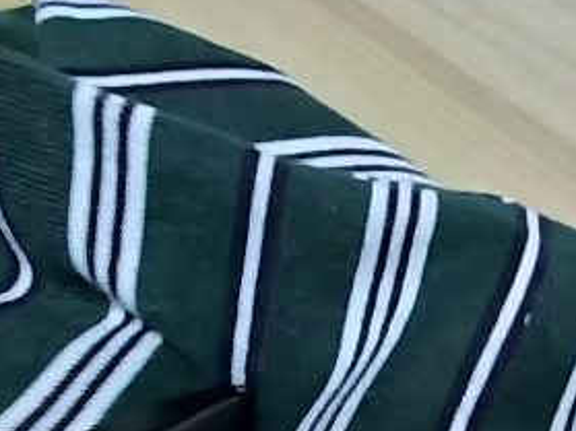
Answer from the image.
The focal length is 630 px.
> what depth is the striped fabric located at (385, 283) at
10.6cm
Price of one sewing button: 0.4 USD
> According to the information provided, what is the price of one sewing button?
0.4 USD
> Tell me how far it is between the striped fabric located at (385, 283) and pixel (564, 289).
3.6cm
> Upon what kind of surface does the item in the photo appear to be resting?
A light wood-grained surface
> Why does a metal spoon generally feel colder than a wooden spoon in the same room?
Metal conducts heat away from the hand more quickly than wood does.
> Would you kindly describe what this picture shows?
The picture shows a close view of dark green fabric with white and black stripes, lying folded on a pale wood-grained surface.
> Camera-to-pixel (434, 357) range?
9.9cm
